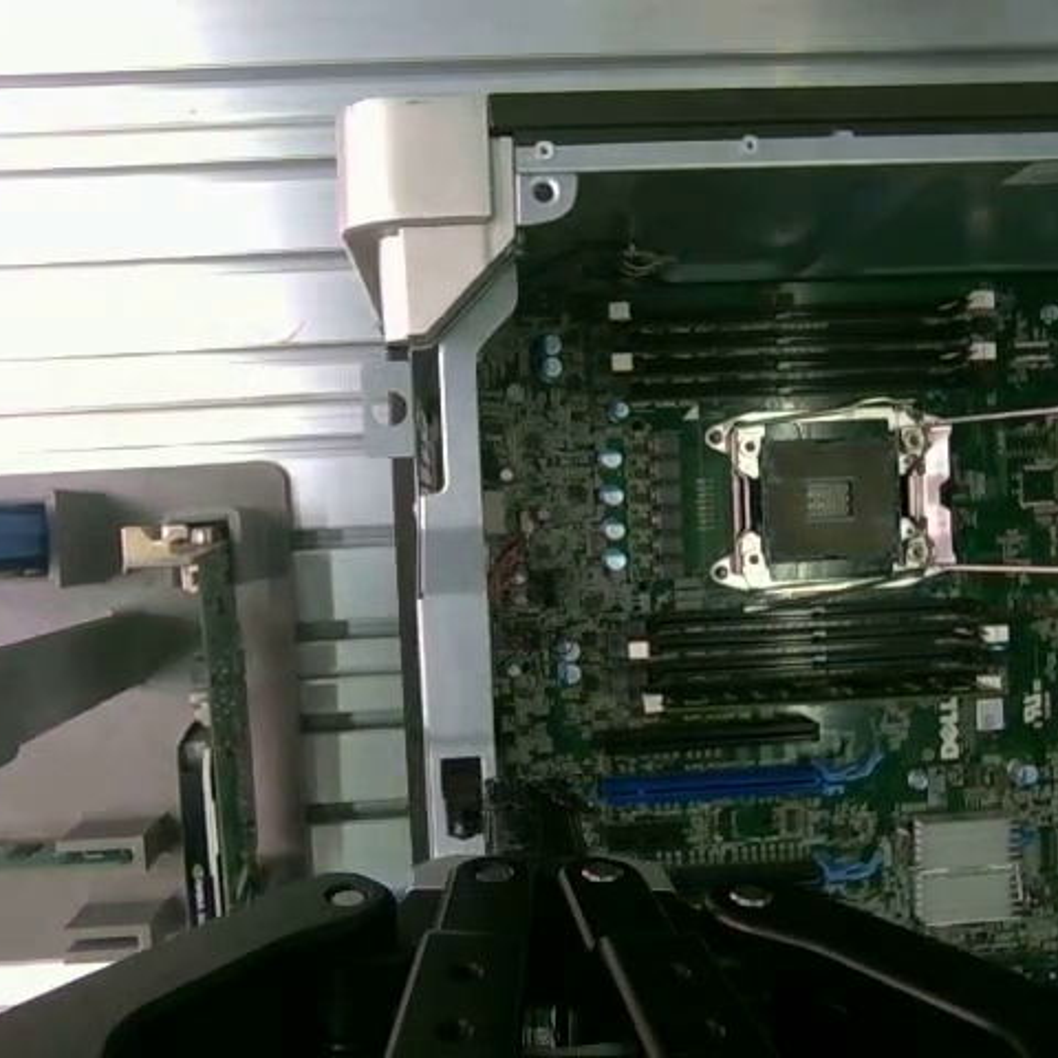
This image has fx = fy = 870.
In this picture, how far from the camera is the motherboard? (in inches)
14.1

For a two-finger grasp, how wide is the CPU socket @ (834, 490)? (in inches)
3.3

Find the distance between the motherboard @ (818, 530) and the CPU socket @ (834, 490). (in inches)
0.7

Camera-to-CPU socket @ (834, 490) range? (in inches)
14.1

